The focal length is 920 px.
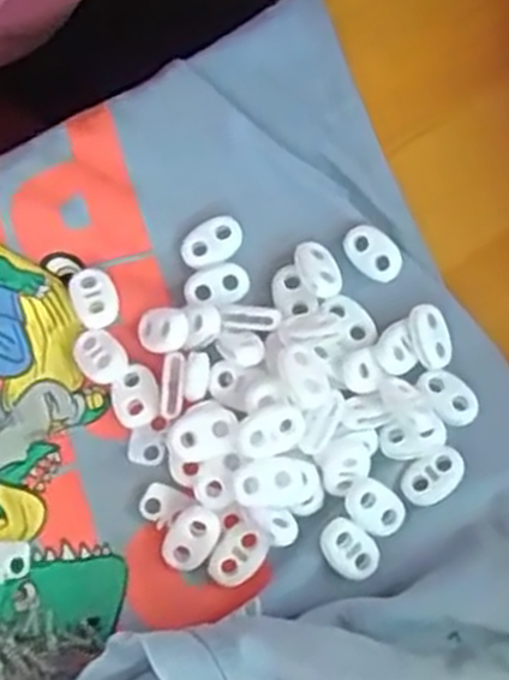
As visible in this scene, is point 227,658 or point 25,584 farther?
point 25,584

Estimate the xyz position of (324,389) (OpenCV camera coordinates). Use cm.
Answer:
(2.3, 1.6, 29.9)

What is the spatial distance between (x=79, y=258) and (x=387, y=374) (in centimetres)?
11.7

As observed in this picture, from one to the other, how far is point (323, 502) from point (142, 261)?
0.348ft

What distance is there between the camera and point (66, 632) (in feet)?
1.020

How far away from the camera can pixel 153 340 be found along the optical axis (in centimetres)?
31.8

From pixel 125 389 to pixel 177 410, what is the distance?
0.065 feet

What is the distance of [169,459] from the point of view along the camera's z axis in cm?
31.5

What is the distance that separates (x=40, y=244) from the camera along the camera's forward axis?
336mm

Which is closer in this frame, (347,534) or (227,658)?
(227,658)

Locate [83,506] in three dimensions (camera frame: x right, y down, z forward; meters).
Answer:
(-0.057, 0.055, 0.319)

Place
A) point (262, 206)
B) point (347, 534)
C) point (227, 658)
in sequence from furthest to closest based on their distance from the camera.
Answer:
point (262, 206) → point (347, 534) → point (227, 658)

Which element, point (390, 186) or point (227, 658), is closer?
point (227, 658)

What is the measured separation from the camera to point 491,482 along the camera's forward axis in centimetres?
30.4

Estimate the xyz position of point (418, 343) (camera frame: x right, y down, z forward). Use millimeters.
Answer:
(56, 1, 309)

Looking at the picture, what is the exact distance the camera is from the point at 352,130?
1.093 ft

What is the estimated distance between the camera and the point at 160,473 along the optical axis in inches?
12.44

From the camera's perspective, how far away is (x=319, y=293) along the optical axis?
0.318 metres

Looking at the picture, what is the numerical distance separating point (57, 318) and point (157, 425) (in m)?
0.052

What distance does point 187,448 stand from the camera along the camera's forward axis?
11.93 inches

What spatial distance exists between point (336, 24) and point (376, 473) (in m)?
0.170

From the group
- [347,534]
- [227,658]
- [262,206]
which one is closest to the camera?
[227,658]
